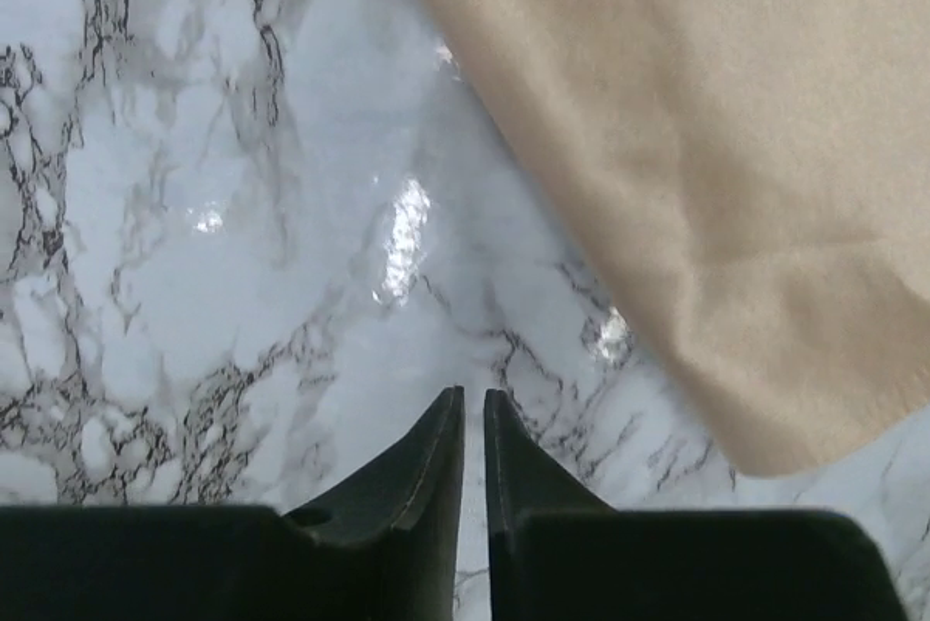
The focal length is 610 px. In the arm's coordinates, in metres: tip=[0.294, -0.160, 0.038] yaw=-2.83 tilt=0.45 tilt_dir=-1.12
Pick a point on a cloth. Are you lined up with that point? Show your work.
Cloth: at (751, 126)
Going straight down, the gripper lands at: (481, 361)
Offset right in the image ≈ 0.062 m
Offset up in the image ≈ 0.063 m
Image right, in the arm's axes = (cos(yaw), sin(yaw)) = (cos(-2.83), sin(-2.83)) = (-0.952, -0.307)
Image up, in the arm's axes = (-sin(yaw), cos(yaw)) = (0.307, -0.952)
Move = offset right × image right + offset up × image up = 0.062 × (-0.952, -0.307) + 0.063 × (0.307, -0.952) = (-0.040, -0.079) m
Target = tip + move = (0.294, -0.160) + (-0.040, -0.079) = (0.254, -0.239) m
Length of the move = √((-0.040)² + (-0.079)²) = 0.089 m
Lined up (within 0.02 m)? 0.089 ≥ 0.02, so no
